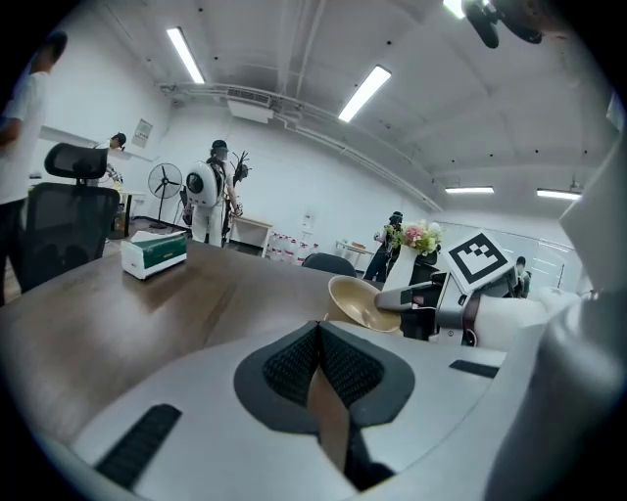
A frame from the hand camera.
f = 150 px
**Estimate how far the bowl at column 358, row 299 lies from the spot at pixel column 333, row 159 in the physical scene. Give it in centimeters.**
366cm

**Estimate how far the spot at pixel column 414, row 282 lies from the spot at pixel column 445, row 180 in the physical scene. Give it in centimeters.**
426cm

**Estimate how far the spot at pixel column 195, row 222 lies from the spot at pixel column 413, row 156 in the physical scene. Give it in centimeters.**
494cm

**Estimate how far the spot at pixel column 396, row 329 lies from the spot at pixel column 331, row 122 in the physical scene. Give it in centimeters.**
361cm

**Where along the depth axis is the bowl at column 358, row 299, counting from the camera? Give it in centimeters.**
24cm

**whats closer to the camera the spot at pixel column 445, row 180 or the spot at pixel column 195, row 222**
the spot at pixel column 195, row 222

**please estimate depth for the spot at pixel column 414, row 282
Give it in centimeters.**
135cm

**Depth order question: does the spot at pixel column 396, row 329 come after the spot at pixel column 333, row 159 going away from the camera?**
no

